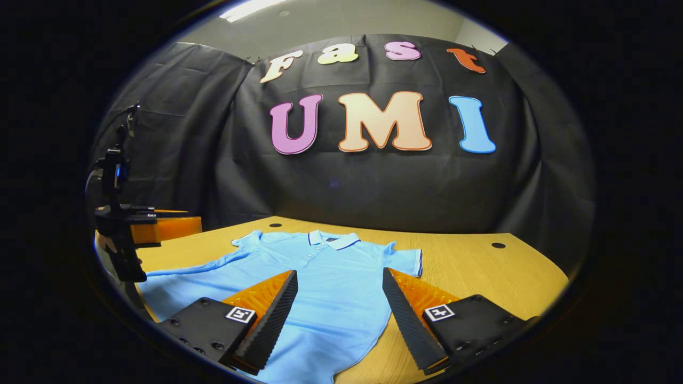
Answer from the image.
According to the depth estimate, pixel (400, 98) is 23 inches from the camera.
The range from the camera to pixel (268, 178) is 31 inches.
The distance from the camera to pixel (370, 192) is 26 inches.
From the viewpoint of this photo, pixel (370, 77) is 24 inches away.
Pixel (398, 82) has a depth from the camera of 22 inches.
